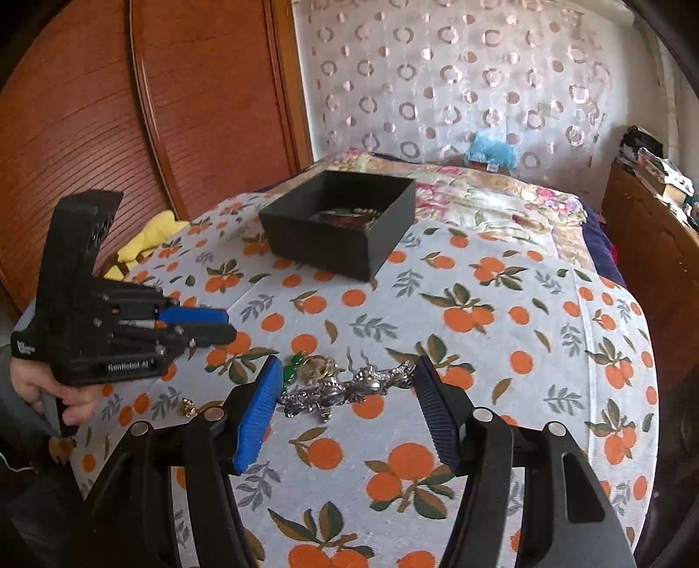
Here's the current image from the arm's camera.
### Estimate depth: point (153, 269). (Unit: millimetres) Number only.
325

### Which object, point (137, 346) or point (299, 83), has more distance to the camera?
point (299, 83)

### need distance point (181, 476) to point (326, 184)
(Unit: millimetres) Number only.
354

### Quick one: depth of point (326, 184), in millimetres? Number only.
334

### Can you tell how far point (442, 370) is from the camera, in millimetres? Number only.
176

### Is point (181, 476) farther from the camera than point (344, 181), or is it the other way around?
point (344, 181)

